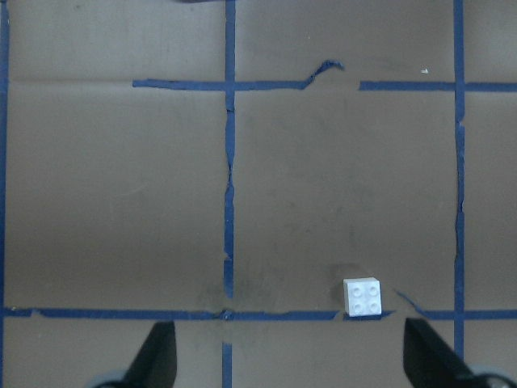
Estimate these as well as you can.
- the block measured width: 0.035 meters
